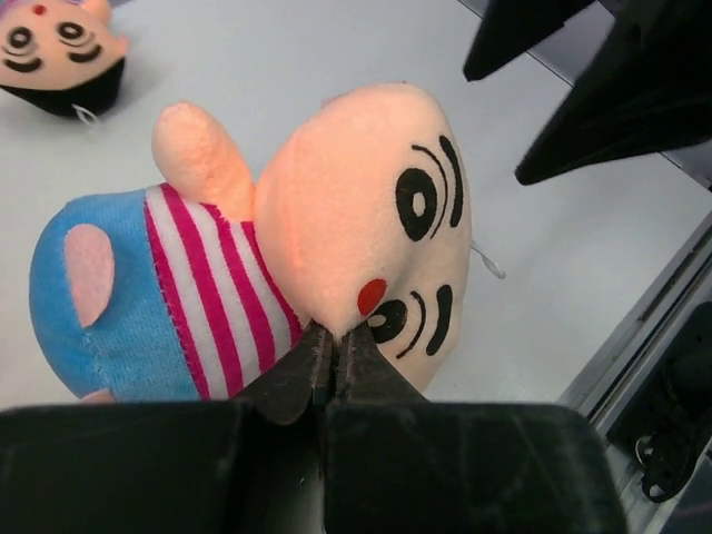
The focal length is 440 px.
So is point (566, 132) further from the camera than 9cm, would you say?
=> Yes
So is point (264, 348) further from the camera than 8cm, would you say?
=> Yes
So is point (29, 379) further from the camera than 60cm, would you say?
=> No
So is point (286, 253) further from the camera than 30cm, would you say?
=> No
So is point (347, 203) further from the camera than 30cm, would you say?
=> No
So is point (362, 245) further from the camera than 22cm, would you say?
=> No
